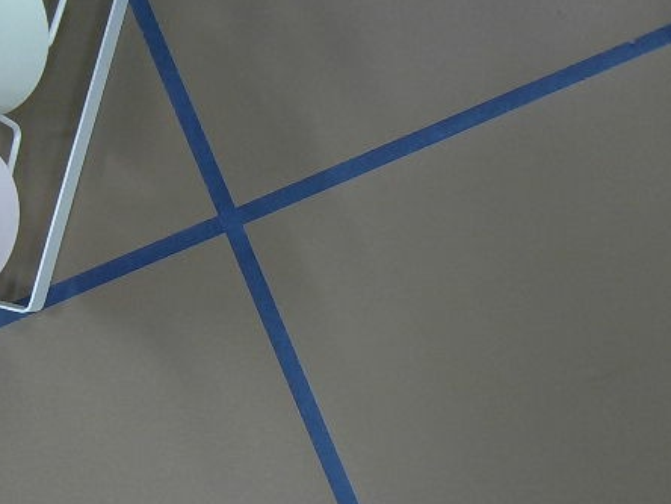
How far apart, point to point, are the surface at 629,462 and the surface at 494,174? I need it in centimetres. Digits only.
16.7
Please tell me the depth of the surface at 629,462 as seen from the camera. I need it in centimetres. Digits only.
36.0
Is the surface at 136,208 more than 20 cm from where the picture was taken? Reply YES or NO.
YES
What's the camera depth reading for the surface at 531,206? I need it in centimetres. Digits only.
36.8
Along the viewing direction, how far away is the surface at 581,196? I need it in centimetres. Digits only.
36.7
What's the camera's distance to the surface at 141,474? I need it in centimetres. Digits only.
37.5
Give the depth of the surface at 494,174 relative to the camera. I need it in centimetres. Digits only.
37.0
